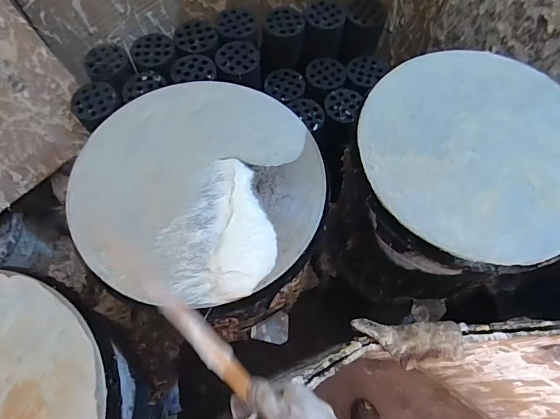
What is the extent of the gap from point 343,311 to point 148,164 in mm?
844

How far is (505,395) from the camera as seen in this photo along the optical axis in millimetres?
1076

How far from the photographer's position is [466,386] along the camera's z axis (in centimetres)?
121.5

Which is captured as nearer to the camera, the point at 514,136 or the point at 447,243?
the point at 447,243

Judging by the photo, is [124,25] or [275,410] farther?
[124,25]

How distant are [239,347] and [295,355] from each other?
193 millimetres

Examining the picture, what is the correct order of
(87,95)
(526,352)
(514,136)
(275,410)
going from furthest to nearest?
(87,95) > (526,352) > (514,136) > (275,410)

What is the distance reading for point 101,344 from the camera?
0.514 meters

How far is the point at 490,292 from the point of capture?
3.480ft

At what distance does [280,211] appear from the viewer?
587mm

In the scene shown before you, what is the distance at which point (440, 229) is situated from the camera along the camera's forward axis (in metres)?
0.582

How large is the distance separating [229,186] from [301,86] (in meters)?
0.518

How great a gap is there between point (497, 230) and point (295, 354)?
90.7 centimetres

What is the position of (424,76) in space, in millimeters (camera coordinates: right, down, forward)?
(249, -227, 703)

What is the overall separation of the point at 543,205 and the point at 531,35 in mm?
732

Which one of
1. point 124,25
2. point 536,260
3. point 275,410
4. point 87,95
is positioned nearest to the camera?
point 275,410

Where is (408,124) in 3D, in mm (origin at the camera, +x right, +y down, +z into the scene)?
(209, -136, 659)

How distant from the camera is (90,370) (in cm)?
48.3

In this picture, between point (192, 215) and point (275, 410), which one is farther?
point (192, 215)

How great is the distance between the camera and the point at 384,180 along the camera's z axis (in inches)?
24.09

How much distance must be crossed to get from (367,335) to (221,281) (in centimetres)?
24.0

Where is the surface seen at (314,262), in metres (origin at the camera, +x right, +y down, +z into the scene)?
(0.094, 0.144, 1.061)

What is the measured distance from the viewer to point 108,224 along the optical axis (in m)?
0.558
